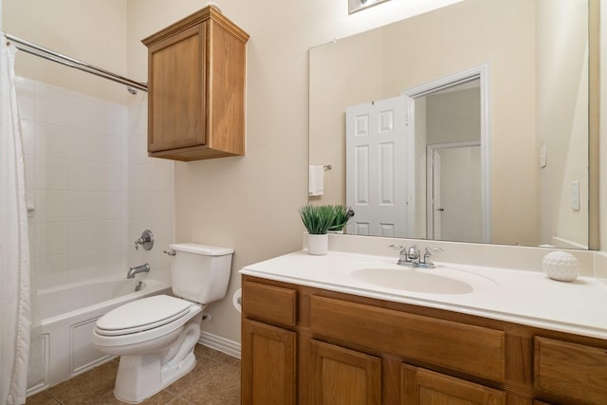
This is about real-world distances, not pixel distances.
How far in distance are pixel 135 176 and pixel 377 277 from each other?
7.31 feet

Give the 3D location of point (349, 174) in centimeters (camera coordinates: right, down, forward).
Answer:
(24, -15, 143)

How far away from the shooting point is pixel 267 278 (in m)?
1.02

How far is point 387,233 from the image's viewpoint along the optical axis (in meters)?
1.33

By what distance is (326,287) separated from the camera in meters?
0.90

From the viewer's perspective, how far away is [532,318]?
0.63 m

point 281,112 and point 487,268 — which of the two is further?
point 281,112

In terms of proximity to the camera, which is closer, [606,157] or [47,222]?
[606,157]

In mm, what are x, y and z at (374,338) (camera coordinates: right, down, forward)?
(212, 407, 811)

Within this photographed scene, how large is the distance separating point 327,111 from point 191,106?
790 mm

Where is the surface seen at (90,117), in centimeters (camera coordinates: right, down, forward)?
(-173, -69, 220)

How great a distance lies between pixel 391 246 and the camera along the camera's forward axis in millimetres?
1287

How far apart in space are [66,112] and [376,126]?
7.54 feet

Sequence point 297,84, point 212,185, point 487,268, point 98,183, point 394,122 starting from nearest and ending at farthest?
1. point 487,268
2. point 394,122
3. point 297,84
4. point 212,185
5. point 98,183

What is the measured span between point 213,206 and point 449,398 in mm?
1628

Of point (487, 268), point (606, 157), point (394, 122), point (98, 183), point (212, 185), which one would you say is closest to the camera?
point (606, 157)

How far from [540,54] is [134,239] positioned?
9.45ft

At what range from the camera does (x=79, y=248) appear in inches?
83.3

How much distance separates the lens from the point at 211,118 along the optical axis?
4.96 feet

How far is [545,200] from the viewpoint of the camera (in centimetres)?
104

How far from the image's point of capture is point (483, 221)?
1.12 meters

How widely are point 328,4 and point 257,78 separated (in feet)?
1.86

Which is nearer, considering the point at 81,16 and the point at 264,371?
the point at 264,371
